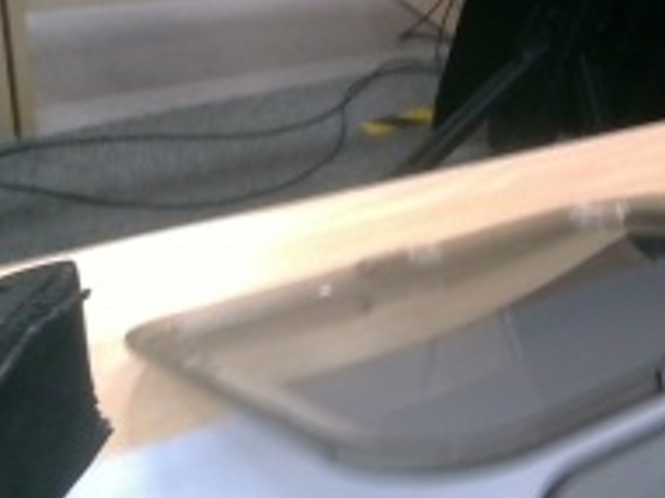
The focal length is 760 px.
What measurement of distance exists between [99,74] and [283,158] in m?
0.444

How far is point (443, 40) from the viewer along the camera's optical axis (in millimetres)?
1976

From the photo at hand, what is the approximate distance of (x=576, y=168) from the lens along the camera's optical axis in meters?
0.394

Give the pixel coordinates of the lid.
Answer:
[576, 329]

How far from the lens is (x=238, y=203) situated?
1.377 metres

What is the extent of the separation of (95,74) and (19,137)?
27.8 cm

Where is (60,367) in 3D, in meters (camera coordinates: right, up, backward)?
(-0.030, -0.013, -0.085)

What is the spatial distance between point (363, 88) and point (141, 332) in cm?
157.1

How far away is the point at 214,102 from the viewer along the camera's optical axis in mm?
1605

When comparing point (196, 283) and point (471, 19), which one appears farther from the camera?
point (471, 19)

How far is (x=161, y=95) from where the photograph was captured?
62.50 inches

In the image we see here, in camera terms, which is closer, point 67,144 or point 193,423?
point 193,423

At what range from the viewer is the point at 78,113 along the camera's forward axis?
148.9 cm

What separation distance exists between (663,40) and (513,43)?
0.267 meters

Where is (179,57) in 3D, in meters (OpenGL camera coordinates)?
(-0.347, 0.434, -1.718)

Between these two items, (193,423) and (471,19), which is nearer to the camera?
(193,423)

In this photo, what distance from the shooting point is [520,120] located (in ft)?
4.893

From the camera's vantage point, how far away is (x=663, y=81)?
4.462 feet
